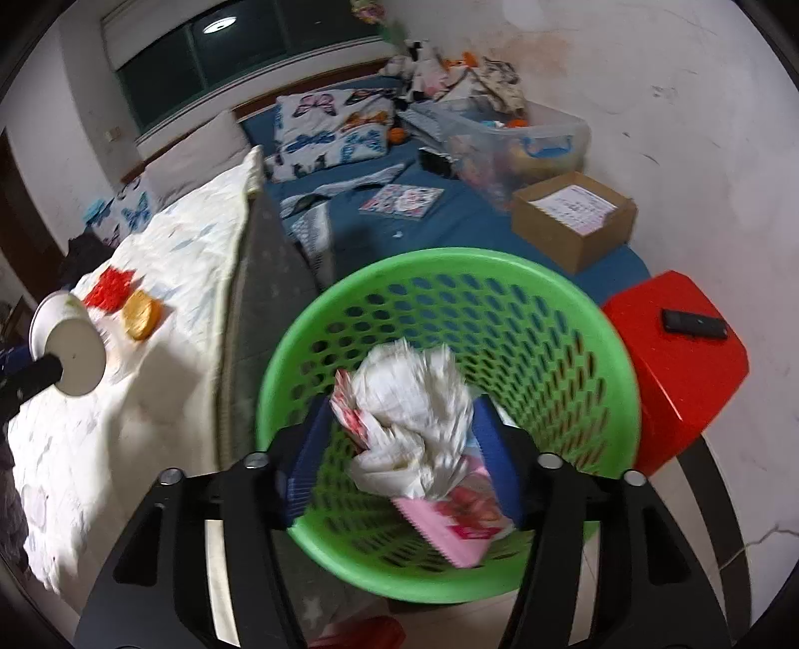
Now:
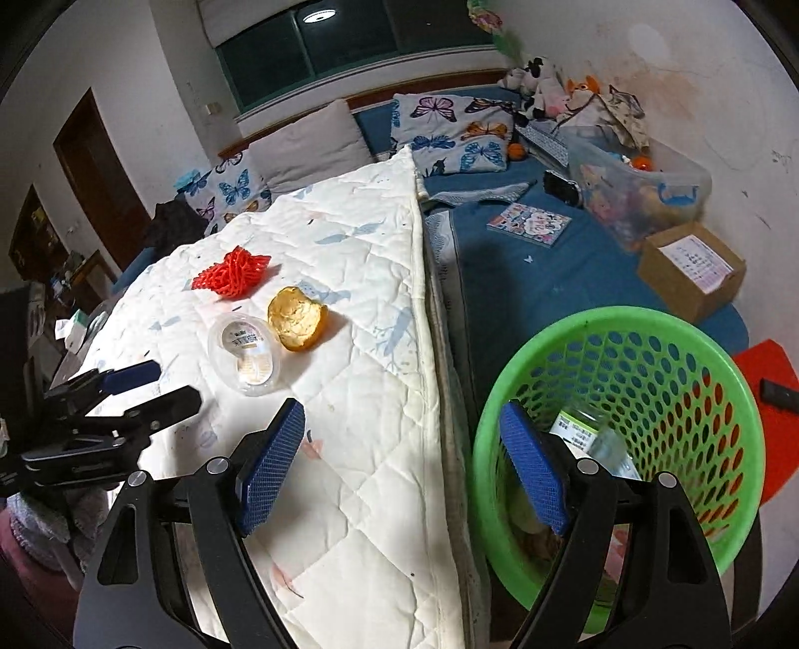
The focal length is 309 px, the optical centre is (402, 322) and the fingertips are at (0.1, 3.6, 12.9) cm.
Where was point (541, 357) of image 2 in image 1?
[334, 312]
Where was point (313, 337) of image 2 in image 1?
[148, 326]
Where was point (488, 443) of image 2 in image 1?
[270, 394]
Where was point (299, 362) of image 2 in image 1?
[141, 349]
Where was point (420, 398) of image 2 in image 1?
[206, 358]
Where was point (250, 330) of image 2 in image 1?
[103, 327]
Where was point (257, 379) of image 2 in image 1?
[115, 369]
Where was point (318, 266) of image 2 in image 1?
[166, 270]
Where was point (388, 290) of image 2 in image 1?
[203, 278]
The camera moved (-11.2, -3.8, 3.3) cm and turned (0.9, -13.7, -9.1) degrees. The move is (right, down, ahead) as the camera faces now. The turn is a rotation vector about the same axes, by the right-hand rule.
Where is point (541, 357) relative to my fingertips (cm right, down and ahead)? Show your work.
Same point in image 1: (334, 312)
Lens distortion: too large to triangulate
Estimated depth ≈ 24.0 cm
Right of the camera ≈ 11.7 cm
Down from the camera ≈ 3.0 cm
From the fingertips = (right, down, depth) - fingertips = (11.7, 3.0, 24.0) - (0.1, 3.6, 12.9) = (11.6, -0.6, 11.1) cm
Between the fingers? no
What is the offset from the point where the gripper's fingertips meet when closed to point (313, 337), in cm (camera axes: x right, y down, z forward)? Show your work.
Same point in image 1: (148, 326)
Lens distortion: too large to triangulate
Estimated depth ≈ 24.2 cm
Right of the camera = (x - centre x) × depth / focal length = (313 - 402) × 24.2 / 309 = -7.0 cm
Down from the camera = (y - centre y) × depth / focal length = (337 - 322) × 24.2 / 309 = 1.2 cm
From the fingertips = (right, down, depth) - fingertips = (-7.0, 1.2, 24.2) - (0.1, 3.6, 12.9) = (-7.1, -2.4, 11.3) cm
Between the fingers? no
